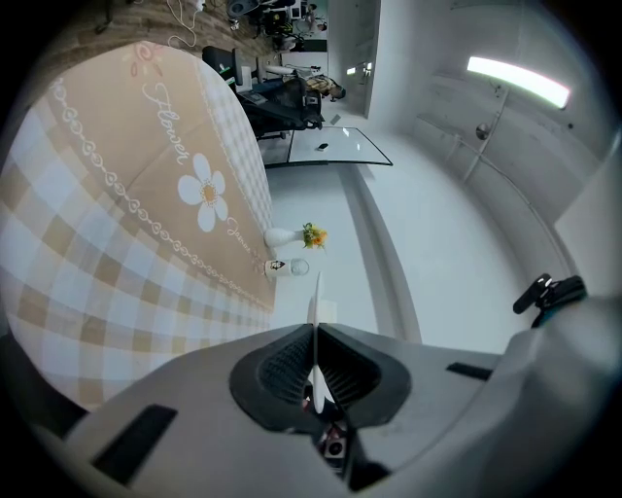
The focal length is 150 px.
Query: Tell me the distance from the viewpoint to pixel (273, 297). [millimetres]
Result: Roughly 798 millimetres
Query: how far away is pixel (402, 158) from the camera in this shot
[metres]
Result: Roughly 1.543 metres
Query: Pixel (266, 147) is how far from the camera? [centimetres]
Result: Roughly 143.6 centimetres
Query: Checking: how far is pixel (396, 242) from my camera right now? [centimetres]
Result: Roughly 83.8 centimetres
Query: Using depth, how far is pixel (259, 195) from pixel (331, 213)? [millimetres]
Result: Roughly 666 millimetres
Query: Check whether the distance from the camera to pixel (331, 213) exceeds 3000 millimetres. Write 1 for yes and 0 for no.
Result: 0
